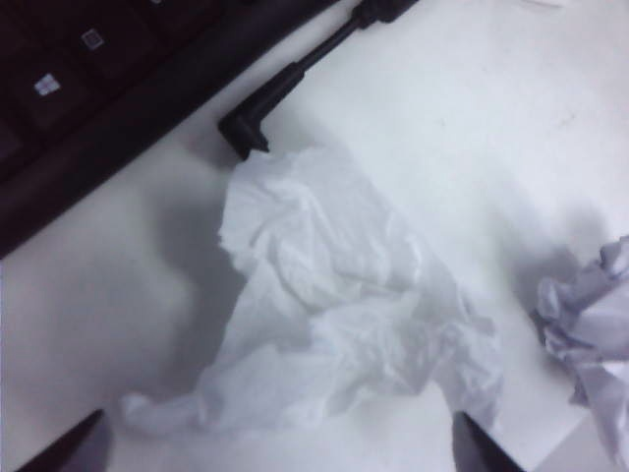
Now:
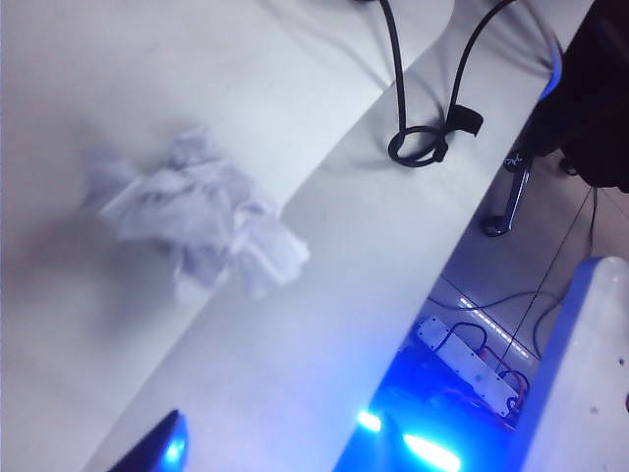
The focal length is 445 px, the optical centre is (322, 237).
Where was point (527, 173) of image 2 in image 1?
out of view
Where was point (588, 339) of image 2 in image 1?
out of view
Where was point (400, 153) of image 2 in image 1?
out of view
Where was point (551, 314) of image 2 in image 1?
out of view
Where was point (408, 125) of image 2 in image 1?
out of view
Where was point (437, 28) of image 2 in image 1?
out of view
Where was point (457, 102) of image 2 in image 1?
out of view
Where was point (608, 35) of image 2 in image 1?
out of view
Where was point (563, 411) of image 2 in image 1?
out of view
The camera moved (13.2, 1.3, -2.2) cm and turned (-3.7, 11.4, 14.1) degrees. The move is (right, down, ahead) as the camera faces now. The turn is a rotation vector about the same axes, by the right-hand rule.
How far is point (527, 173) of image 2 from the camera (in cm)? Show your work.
Match in image 1: out of view, so can't triangulate
Estimated depth ≈ 107.2 cm
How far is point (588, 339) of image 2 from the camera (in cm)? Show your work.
Match in image 1: out of view, so can't triangulate
Estimated depth ≈ 36.5 cm
